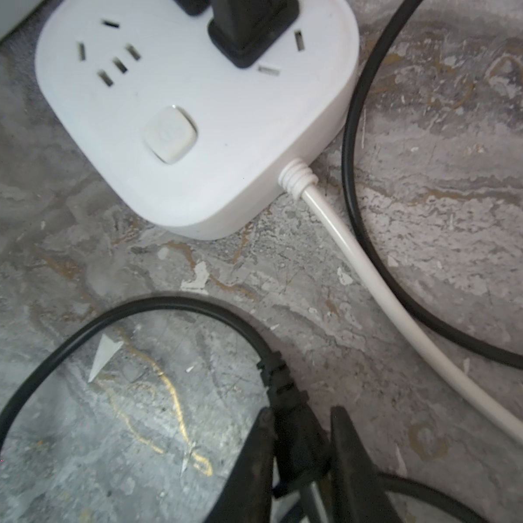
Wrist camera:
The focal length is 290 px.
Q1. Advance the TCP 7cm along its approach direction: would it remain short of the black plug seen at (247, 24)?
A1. no

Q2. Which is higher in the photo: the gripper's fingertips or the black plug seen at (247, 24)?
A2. the black plug seen at (247, 24)

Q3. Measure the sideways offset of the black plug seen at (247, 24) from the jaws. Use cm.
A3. 1.8cm left

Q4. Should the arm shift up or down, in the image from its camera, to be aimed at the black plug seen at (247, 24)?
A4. up

